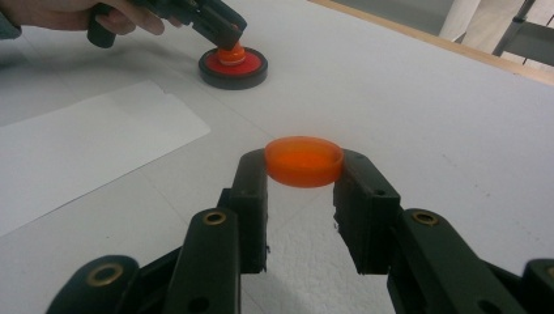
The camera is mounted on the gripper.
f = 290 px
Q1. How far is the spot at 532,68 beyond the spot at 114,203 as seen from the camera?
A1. 8.3 inches

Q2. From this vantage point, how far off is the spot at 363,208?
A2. 2.9 inches

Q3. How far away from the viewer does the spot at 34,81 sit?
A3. 10.2 inches

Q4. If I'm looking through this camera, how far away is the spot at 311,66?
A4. 12.3 inches

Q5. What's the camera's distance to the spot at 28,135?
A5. 8.2 inches

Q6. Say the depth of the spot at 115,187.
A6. 7.1 inches

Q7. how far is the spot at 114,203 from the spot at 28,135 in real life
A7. 4.1 inches

